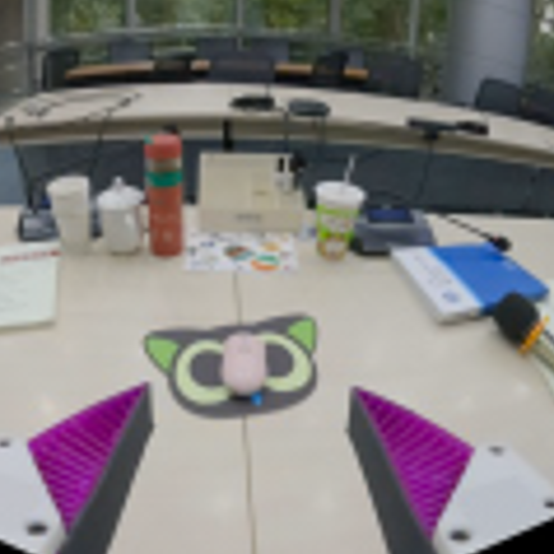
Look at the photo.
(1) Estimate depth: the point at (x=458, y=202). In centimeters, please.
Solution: 253.7 centimeters.
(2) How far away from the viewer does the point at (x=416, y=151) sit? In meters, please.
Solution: 2.148 meters.
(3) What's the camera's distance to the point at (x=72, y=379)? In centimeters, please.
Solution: 48.0 centimeters.
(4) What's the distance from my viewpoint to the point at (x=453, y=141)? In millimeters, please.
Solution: 1854 millimeters.
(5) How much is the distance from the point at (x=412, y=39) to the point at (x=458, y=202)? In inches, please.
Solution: 141.4 inches.
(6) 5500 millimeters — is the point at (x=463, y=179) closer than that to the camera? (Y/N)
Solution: Y.
